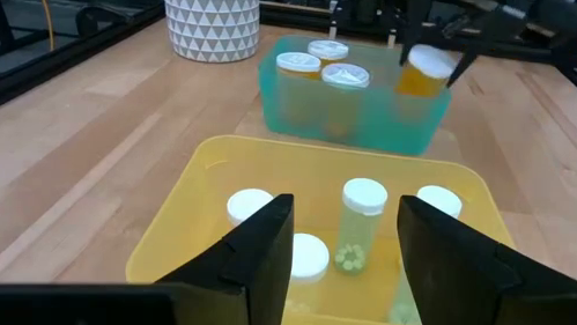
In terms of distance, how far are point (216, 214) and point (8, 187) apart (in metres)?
0.171

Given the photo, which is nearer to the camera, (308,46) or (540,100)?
(308,46)

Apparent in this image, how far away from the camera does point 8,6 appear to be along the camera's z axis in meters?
3.401

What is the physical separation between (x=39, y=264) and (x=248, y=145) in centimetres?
15.3

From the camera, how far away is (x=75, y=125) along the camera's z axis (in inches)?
15.14

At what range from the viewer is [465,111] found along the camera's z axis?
0.465 meters

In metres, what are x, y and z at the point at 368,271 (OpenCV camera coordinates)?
(0.056, 0.075, 0.257)

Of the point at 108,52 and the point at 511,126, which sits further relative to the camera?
the point at 108,52

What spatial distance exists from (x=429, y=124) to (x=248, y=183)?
0.189 meters

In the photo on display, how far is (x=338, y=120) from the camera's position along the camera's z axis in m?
0.371

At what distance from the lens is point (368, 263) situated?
0.861 ft

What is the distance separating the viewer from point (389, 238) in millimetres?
283

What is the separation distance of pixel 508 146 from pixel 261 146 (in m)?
0.300

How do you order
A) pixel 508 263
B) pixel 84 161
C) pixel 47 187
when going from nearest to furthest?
pixel 508 263 < pixel 47 187 < pixel 84 161

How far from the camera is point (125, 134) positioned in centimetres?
37.7

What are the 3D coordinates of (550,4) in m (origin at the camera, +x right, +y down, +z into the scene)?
(0.221, -0.133, 0.294)

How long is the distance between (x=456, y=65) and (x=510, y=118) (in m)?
0.173

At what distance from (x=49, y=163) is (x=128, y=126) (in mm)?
80

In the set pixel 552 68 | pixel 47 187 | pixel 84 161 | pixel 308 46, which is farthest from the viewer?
pixel 552 68

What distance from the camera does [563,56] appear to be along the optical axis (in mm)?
630

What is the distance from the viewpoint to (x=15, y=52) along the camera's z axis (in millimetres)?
2686

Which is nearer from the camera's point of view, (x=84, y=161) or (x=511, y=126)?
(x=84, y=161)

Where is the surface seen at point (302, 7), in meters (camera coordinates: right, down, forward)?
(0.029, -0.310, 0.738)
